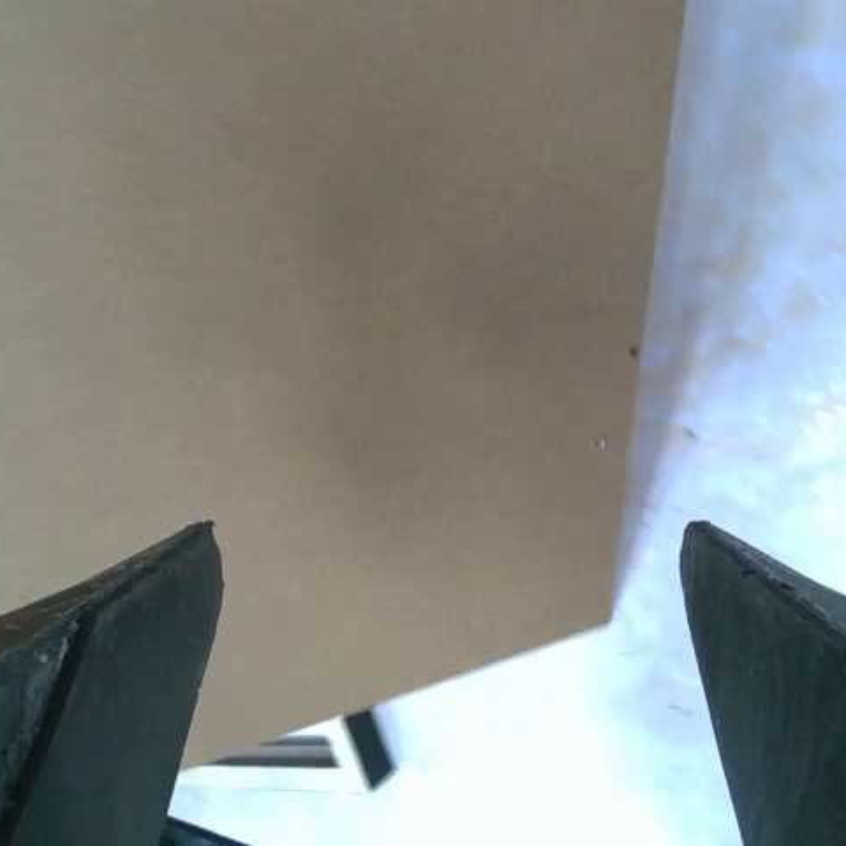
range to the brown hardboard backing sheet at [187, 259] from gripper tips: 8.5 centimeters
